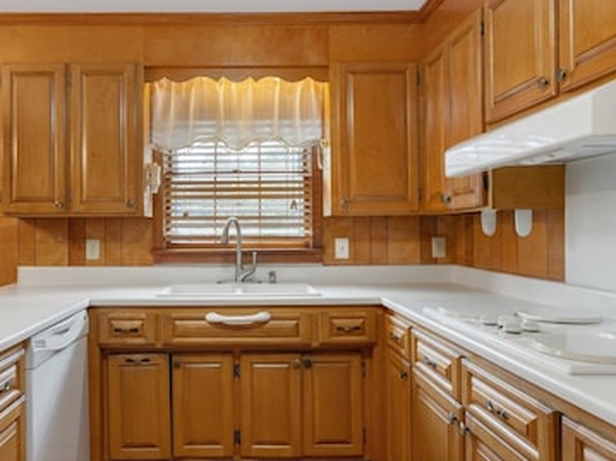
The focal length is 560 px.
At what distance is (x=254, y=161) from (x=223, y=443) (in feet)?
5.12

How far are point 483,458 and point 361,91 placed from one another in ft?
6.44

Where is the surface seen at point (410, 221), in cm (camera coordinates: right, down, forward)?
(58, -5, 333)

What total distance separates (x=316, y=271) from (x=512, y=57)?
1.61 metres

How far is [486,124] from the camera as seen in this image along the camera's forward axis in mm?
2314

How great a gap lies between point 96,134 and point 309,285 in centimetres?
141

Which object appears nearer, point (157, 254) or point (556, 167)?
point (556, 167)

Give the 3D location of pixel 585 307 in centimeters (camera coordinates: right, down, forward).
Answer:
(98, 28, 215)

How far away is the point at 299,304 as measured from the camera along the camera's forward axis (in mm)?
2660

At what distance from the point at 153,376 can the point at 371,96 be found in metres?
1.82

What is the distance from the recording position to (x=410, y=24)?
3.09 meters

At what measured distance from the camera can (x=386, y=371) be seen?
267 cm

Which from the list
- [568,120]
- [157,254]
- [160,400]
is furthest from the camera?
[157,254]

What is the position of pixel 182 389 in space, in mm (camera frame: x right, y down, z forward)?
(-607, 768, 2662)

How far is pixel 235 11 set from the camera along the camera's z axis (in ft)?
9.69

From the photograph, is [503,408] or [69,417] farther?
[69,417]

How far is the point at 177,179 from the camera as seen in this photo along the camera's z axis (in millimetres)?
3261

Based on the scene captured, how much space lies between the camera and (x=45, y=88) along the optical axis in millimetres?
2827

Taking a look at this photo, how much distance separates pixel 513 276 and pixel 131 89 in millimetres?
2083

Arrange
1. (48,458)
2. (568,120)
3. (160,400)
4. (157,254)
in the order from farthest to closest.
(157,254), (160,400), (48,458), (568,120)

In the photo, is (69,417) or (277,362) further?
(277,362)

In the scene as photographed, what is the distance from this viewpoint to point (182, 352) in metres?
2.65

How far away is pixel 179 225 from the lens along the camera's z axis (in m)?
3.26
